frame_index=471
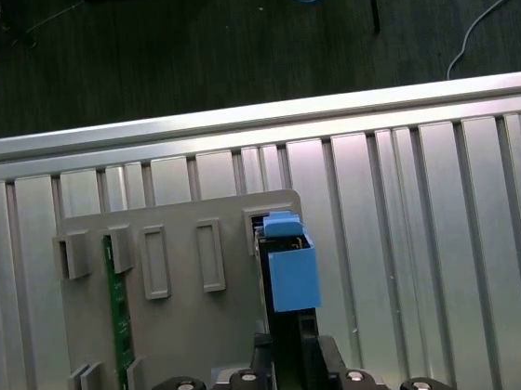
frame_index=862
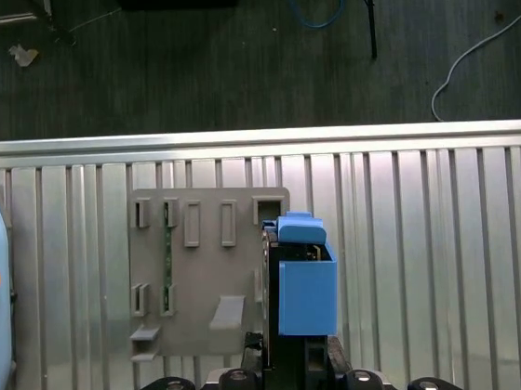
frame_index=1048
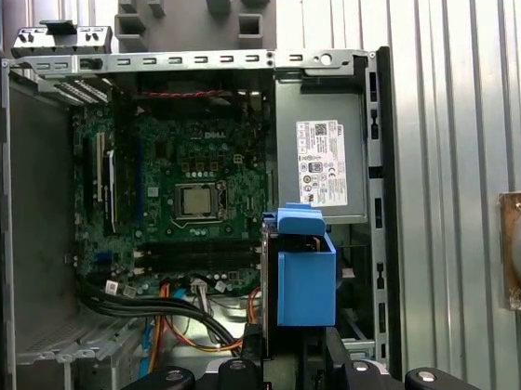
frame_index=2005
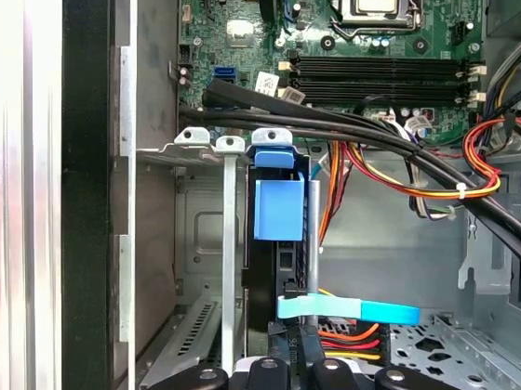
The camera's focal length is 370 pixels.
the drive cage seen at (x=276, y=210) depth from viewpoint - 158 millimetres
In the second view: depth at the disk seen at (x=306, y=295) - 120 millimetres
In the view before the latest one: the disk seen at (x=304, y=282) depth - 124 millimetres
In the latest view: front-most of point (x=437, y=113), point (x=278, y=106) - Point (x=278, y=106)
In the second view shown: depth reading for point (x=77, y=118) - 1313 millimetres
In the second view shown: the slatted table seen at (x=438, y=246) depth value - 489 millimetres
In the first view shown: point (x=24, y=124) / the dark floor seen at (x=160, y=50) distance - 484 millimetres
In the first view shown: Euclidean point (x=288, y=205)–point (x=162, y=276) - 120 millimetres
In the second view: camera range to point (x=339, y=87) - 1321 millimetres
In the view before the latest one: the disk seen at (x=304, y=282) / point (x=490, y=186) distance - 470 millimetres
